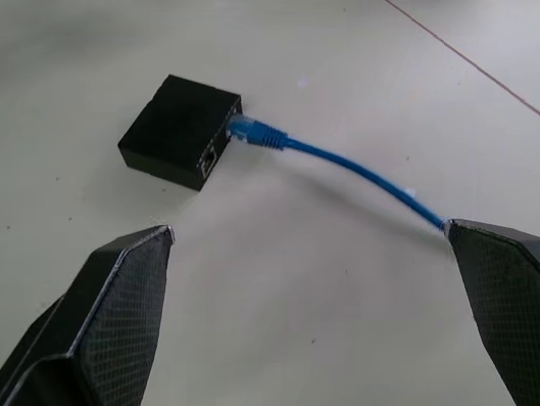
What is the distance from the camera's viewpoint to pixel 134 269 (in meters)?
0.08

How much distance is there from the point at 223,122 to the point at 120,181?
0.201 ft

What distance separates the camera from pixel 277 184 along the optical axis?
0.21 m

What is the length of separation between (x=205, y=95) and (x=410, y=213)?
0.12 metres

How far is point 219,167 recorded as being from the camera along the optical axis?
21.6 cm

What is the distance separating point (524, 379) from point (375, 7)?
0.28m

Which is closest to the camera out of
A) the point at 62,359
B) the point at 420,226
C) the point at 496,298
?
the point at 62,359

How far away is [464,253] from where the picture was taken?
0.09 m

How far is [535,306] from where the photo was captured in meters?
0.07

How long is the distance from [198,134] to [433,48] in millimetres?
171

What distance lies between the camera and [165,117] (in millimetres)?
210

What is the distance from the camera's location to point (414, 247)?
0.619ft

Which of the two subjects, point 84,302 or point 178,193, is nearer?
point 84,302

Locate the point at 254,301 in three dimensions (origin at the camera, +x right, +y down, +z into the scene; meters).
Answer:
(-0.007, 0.042, 0.173)

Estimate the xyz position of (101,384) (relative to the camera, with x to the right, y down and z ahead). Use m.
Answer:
(-0.026, 0.028, 0.061)

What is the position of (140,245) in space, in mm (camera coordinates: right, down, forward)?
(-26, 9, 80)

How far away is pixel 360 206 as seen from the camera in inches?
7.96

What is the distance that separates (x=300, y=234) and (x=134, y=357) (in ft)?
0.42

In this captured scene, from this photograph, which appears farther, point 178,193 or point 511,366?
point 178,193

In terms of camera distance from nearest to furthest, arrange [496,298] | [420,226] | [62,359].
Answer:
1. [62,359]
2. [496,298]
3. [420,226]

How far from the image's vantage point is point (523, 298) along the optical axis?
7.0 centimetres

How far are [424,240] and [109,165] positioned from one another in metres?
0.17

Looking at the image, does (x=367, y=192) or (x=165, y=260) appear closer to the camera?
(x=165, y=260)
